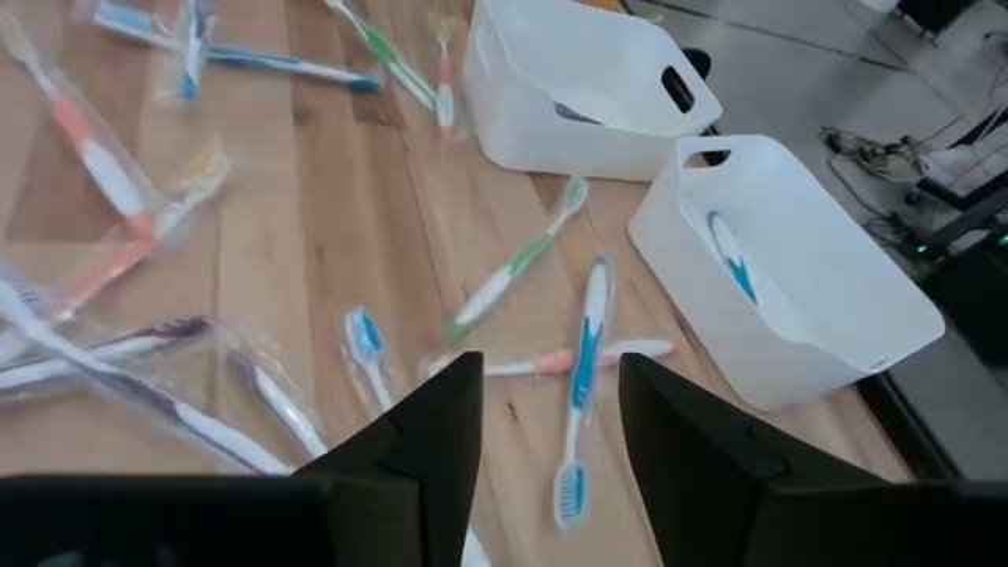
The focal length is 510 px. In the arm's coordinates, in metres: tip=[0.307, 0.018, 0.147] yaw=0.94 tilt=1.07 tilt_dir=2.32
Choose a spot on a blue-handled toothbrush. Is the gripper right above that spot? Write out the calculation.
Blue-handled toothbrush: at (572, 473)
Spot straight below the gripper: (407, 541)
Offset right in the picture ≈ 0.078 m
Offset up in the picture ≈ 0.036 m
Picture right, in the arm's axes = (cos(yaw), sin(yaw)) = (cos(0.94), sin(0.94)) = (0.590, 0.808)
Picture up, in the arm's axes = (-sin(yaw), cos(yaw)) = (-0.808, 0.590)
Move = offset right · picture right + offset up · picture up = 0.078 · (0.590, 0.808) + 0.036 · (-0.808, 0.590) = (0.017, 0.084) m
Goal = tip + move = (0.307, 0.018) + (0.017, 0.084) = (0.324, 0.102) m
Length of the move = √(0.017² + 0.084²) = 0.086 m
Lined up (within 0.02 m)? 0.086 ≥ 0.02, so no
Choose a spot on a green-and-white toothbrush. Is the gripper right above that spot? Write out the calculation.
Green-and-white toothbrush: at (495, 285)
Spot straight below the gripper: (407, 541)
Offset right in the picture ≈ 0.035 m
Offset up in the picture ≈ 0.149 m
Picture right, in the arm's axes = (cos(yaw), sin(yaw)) = (cos(0.94), sin(0.94)) = (0.590, 0.808)
Picture up, in the arm's axes = (-sin(yaw), cos(yaw)) = (-0.808, 0.590)
Move = offset right · picture right + offset up · picture up = 0.035 · (0.590, 0.808) + 0.149 · (-0.808, 0.590) = (-0.100, 0.116) m
Goal = tip + move = (0.307, 0.018) + (-0.100, 0.116) = (0.207, 0.134) m
Length of the move = √((-0.100)² + 0.116²) = 0.153 m
Lined up (within 0.02 m)? 0.153 ≥ 0.02, so no
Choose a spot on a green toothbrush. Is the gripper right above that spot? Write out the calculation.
Green toothbrush: at (383, 52)
Spot straight below the gripper: (407, 541)
Offset right in the picture ≈ -0.071 m
Offset up in the picture ≈ 0.365 m
Picture right, in the arm's axes = (cos(yaw), sin(yaw)) = (cos(0.94), sin(0.94)) = (0.590, 0.808)
Picture up, in the arm's axes = (-sin(yaw), cos(yaw)) = (-0.808, 0.590)
Move = offset right · picture right + offset up · picture up = -0.071 · (0.590, 0.808) + 0.365 · (-0.808, 0.590) = (-0.337, 0.158) m
Goal = tip + move = (0.307, 0.018) + (-0.337, 0.158) = (-0.030, 0.176) m
Length of the move = √((-0.337)² + 0.158²) = 0.372 m
Lined up (within 0.02 m)? 0.372 ≥ 0.02, so no
